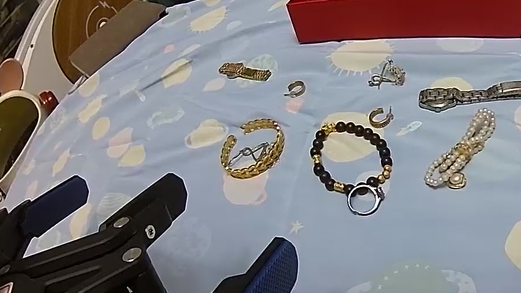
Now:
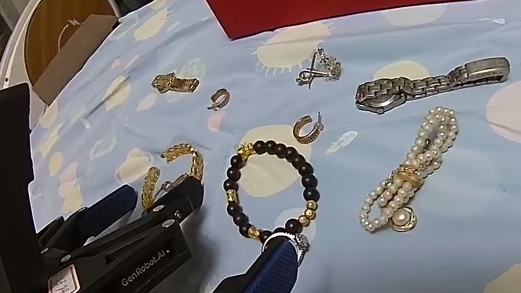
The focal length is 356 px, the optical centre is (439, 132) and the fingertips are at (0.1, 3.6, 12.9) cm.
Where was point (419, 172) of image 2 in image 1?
[470, 149]
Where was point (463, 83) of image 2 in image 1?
[497, 97]
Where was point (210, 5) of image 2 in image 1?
[289, 13]
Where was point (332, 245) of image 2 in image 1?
[403, 195]
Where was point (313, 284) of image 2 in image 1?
[388, 222]
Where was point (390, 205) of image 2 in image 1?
[449, 170]
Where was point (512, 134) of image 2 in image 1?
out of view
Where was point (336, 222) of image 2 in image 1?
[406, 181]
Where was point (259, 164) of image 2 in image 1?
[339, 139]
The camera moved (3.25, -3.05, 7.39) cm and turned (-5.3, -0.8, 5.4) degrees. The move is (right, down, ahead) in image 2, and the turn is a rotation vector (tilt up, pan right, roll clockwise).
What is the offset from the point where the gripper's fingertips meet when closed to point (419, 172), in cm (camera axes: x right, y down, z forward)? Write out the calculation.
In image 1: (470, 149)
Lens distortion: small
Corrected for the turn = (470, 149) rotated by (5.3, 0.8, -5.4) degrees = (475, 113)
Disparity in y = 113 - 172 = -59 px
Pixels from centre = 113 - 132 = -19 px
Depth = (focal length × move down - pixels from centre × move ahead) / disparity = (356 × (-3.05) - (-19) × 7.39) / (-59) = (-1085.8 - (-140.41)) / (-59) = -945.39 / (-59) = 16.0 cm
Right of the camera = (x - centre x) × depth / focal length = (419 - 439) × 16.0 / 356 = -0.9 cm
Down from the camera = (y - centre y) × depth / focal length = (172 - 132) × 16.0 / 356 = 1.8 cm
From the fingertips = (right, down, depth) - fingertips = (-0.9, 1.8, 16.0) - (0.1, 3.6, 12.9) = (-1.0, -1.8, 3.1) cm
If I closed now, would that point be between the fingertips? no
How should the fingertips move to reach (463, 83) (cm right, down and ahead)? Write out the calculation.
In image 1: (497, 97)
Lens distortion: small
Corrected for the turn = (497, 97) rotated by (5.3, 0.8, -5.4) degrees = (498, 58)
Disparity in x = 498 - 463 = 35 px
Pixels from centre = 498 - 439 = 59 px
Depth = (focal length × move right - pixels from centre × move ahead) / disparity = (356 × 3.25 - 59 × 7.39) / 35 = (1157 - 436.01) / 35 = 720.99 / 35 = 20.6 cm
Right of the camera = (x - centre x) × depth / focal length = (463 - 439) × 20.6 / 356 = 1.4 cm
Down from the camera = (y - centre y) × depth / focal length = (83 - 132) × 20.6 / 356 = -2.8 cm
From the fingertips = (right, down, depth) - fingertips = (1.4, -2.8, 20.6) - (0.1, 3.6, 12.9) = (1.3, -6.4, 7.7) cm
If I closed now, would that point be between the fingertips? no
